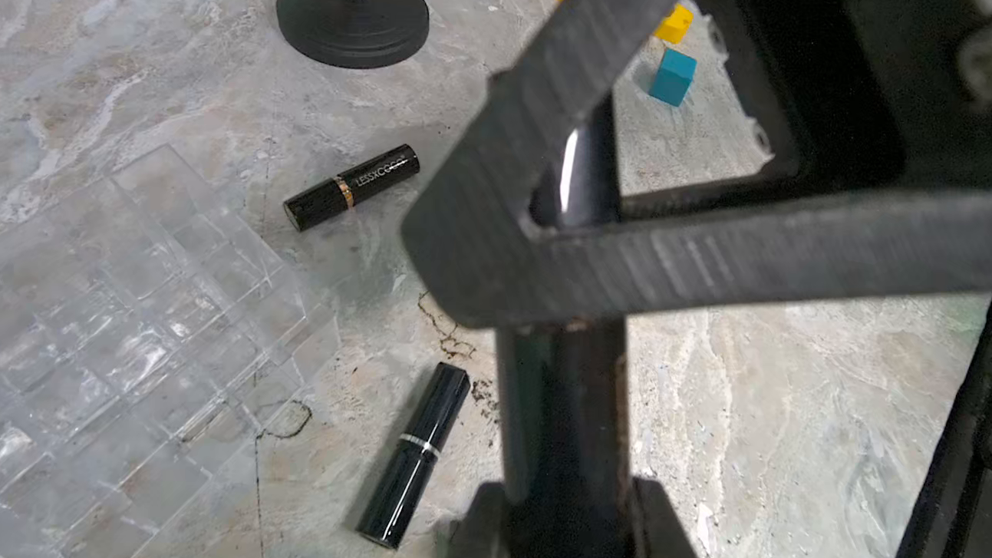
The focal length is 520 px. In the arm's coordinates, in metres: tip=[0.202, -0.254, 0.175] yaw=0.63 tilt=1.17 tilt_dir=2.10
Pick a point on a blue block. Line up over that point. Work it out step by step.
Blue block: pixel (667, 84)
Spot straight below the gripper: (569, 506)
Error right in the image ~ 0.118 m
Error up in the image ~ 0.333 m
Image right, in the arm's axes = (cos(yaw), sin(yaw)) = (cos(0.63), sin(0.63)) = (0.808, 0.589)
Image up, in the arm's axes = (-sin(yaw), cos(yaw)) = (-0.589, 0.808)
Move = error right * image right + error up * image up = 0.118 * (0.808, 0.589) + 0.333 * (-0.589, 0.808) = (-0.101, 0.339) m
Target = tip + move = (0.202, -0.254) + (-0.101, 0.339) = (0.101, 0.085) m
Length of the move = sqrt((-0.101)**2 + 0.339**2) = 0.354 m
Lined up already (within 0.02 m)? 0.354 >= 0.02, so no
